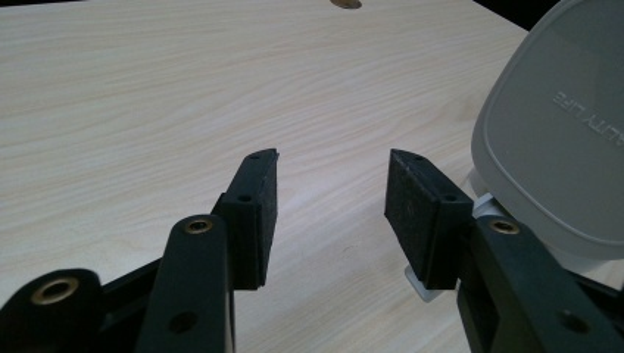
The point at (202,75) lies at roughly 12in from the camera.
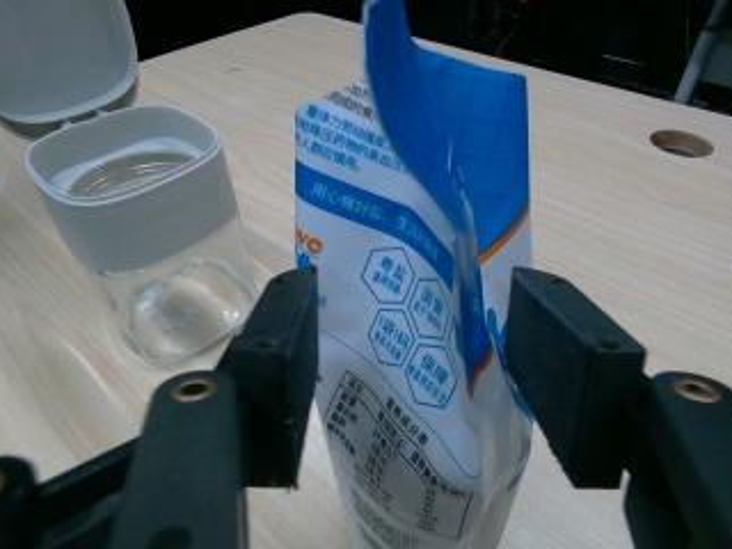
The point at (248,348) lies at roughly 3in from the camera.
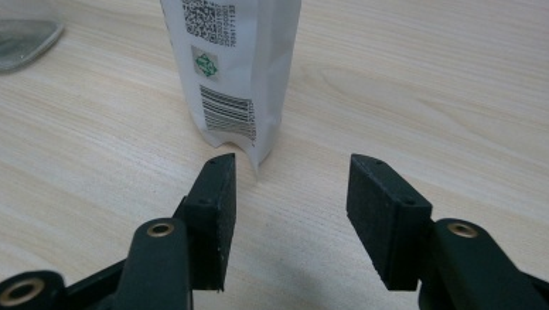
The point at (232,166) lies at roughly 4in from the camera.
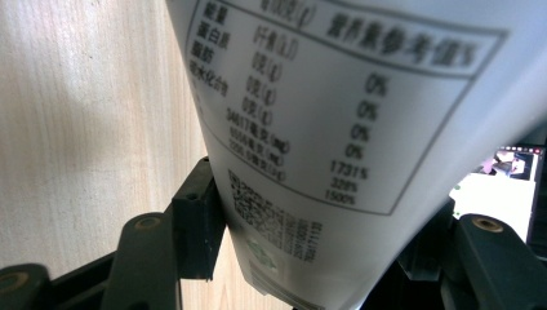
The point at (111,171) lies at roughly 6in from the camera.
